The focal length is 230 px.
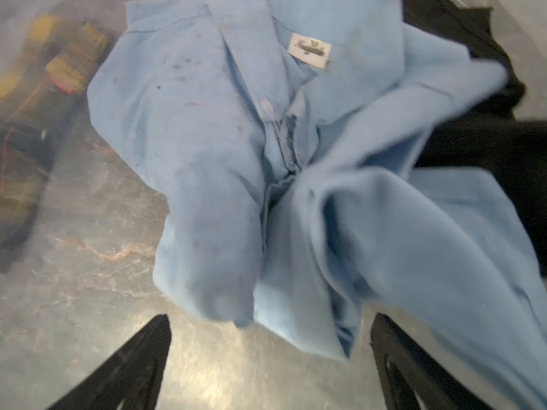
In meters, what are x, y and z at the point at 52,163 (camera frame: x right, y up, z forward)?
(-0.260, 0.046, 0.260)

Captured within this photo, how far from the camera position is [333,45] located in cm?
17.4

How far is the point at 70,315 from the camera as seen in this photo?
0.717ft

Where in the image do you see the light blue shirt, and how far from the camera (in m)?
(208, 160), 0.130 m

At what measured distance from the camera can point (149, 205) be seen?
233 millimetres

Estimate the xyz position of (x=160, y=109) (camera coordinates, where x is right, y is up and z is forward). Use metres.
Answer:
(-0.076, 0.060, 0.151)

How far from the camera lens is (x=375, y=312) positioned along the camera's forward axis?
0.627 feet

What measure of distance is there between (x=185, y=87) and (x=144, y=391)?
0.155m

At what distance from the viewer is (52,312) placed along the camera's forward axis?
0.222 m

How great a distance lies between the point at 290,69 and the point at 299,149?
6.4cm

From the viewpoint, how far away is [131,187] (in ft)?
0.789

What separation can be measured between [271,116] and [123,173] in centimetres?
19.0

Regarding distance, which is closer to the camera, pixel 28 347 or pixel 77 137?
pixel 28 347

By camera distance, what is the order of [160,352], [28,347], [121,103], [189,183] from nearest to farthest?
[160,352]
[189,183]
[121,103]
[28,347]

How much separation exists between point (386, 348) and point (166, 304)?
191 millimetres

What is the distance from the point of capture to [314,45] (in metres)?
0.177

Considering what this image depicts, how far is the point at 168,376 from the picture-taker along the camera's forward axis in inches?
7.74

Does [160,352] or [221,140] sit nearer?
[160,352]
